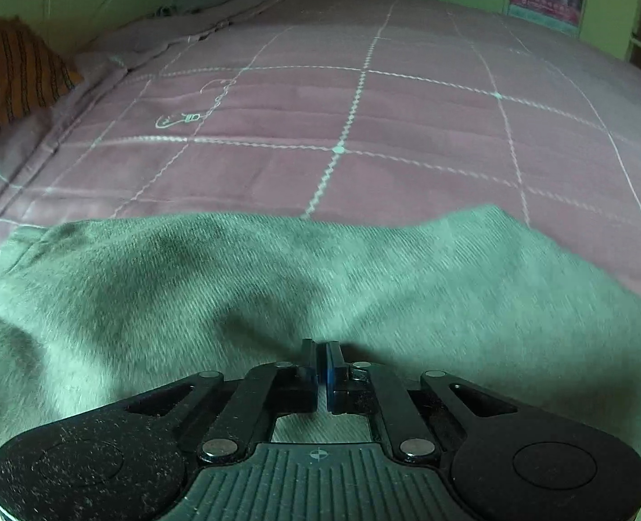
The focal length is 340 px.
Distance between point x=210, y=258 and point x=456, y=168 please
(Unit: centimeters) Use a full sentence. The Euclidean distance from point x=210, y=258 to point x=456, y=168 measures 18.9 centimeters.
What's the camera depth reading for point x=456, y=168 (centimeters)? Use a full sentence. The camera is separated from point x=456, y=168 by 23.6 centimeters.
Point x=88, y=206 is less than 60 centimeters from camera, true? Yep
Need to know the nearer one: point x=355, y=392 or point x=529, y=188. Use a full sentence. Measured from the camera, the closer of point x=355, y=392 and point x=529, y=188 is point x=355, y=392.
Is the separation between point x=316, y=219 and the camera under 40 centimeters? Yep
